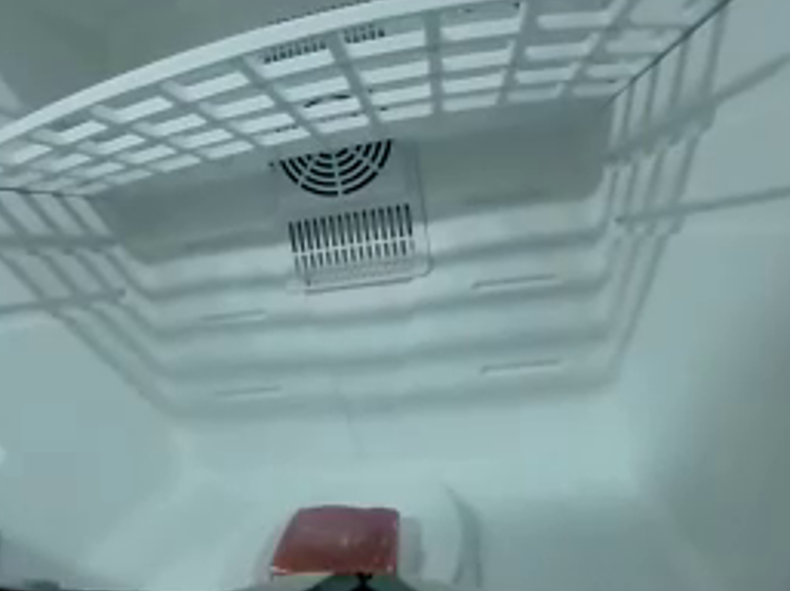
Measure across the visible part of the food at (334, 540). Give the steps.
Real size ≈ 6.4 cm
Edges: (278, 540), (398, 540)
Size in the image = 398 − 278 = 120 px
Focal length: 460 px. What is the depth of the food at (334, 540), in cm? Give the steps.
Depth = focal length × real size ÷ size in the image = 460 × 6.4 ÷ 120 = 24.5 cm
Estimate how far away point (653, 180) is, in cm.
20.4
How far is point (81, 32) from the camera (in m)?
0.268
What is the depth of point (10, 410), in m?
0.219
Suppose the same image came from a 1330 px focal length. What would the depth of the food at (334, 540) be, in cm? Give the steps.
Depth = focal length × real size ÷ size in the image = 1330 × 6.4 ÷ 120 = 70.9 cm
